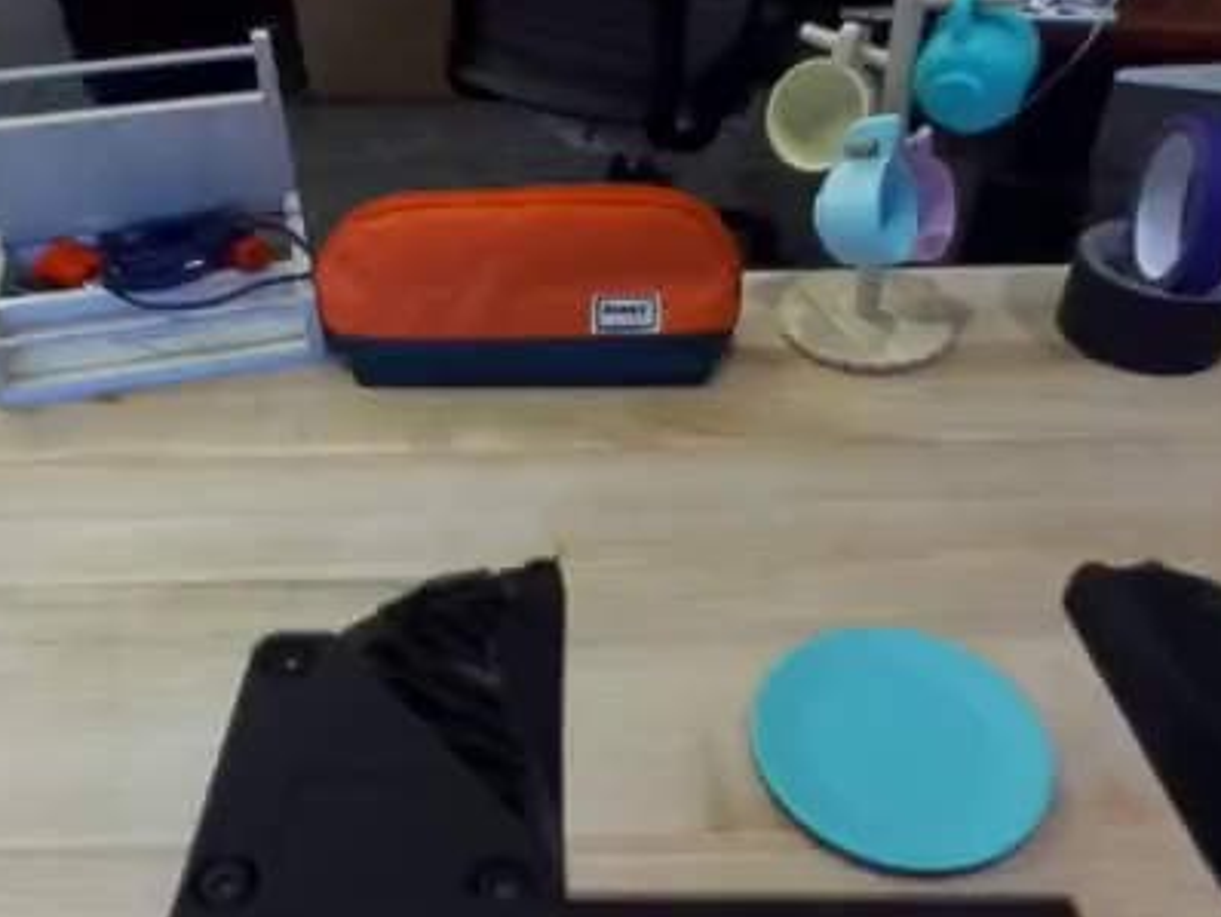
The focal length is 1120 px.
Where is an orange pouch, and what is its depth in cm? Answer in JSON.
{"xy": [526, 274], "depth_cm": 59.5}
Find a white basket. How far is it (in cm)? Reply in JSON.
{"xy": [118, 219], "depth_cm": 68.3}
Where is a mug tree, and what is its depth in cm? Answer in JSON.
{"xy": [900, 81], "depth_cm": 56.4}
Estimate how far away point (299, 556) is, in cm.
53.1
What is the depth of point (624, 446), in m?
0.59
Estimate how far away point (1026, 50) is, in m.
0.54
